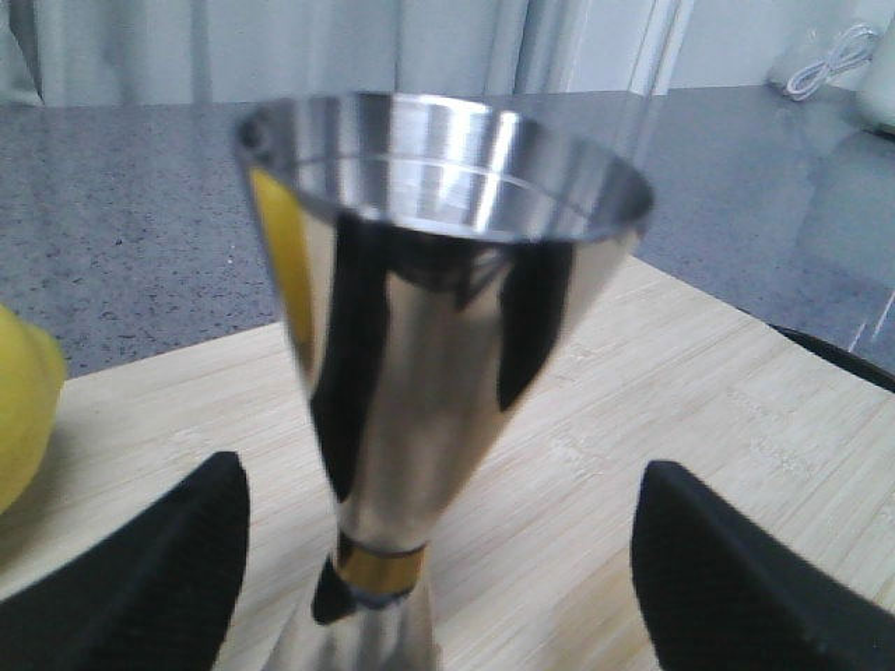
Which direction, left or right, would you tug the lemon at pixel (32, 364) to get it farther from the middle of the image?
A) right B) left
B) left

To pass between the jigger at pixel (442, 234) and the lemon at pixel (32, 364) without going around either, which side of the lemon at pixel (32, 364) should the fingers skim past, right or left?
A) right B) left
A) right

